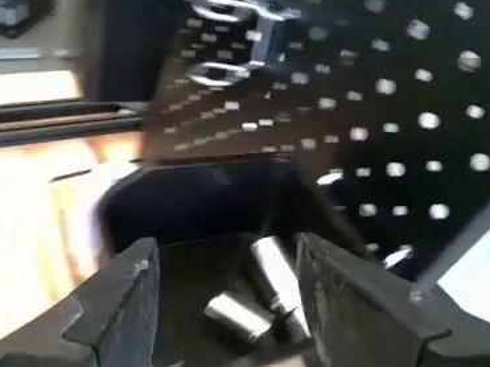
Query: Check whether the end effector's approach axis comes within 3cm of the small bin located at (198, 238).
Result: No.
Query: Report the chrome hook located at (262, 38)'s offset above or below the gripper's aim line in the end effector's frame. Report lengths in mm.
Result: up by 49
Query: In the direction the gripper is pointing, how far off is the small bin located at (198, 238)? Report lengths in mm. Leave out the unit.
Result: 101
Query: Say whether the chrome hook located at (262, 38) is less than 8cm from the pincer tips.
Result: No.
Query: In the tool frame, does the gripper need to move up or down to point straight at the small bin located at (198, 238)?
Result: down
